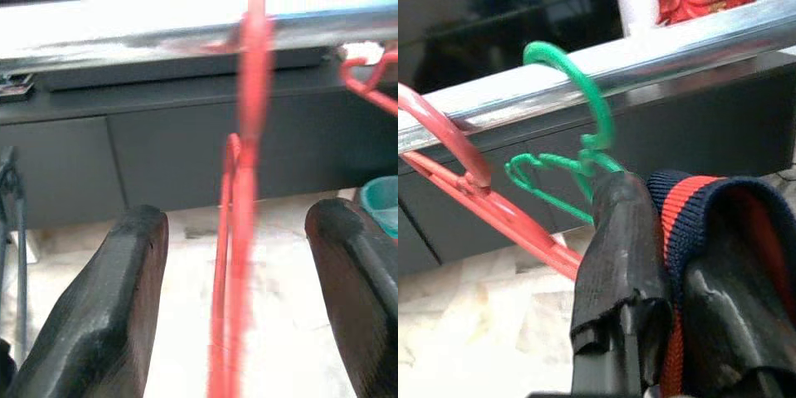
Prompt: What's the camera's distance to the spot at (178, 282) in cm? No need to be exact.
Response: 104 centimeters

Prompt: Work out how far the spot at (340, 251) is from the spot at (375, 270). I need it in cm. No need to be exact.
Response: 1 centimeter

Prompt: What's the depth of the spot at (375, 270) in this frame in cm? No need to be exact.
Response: 6 centimeters

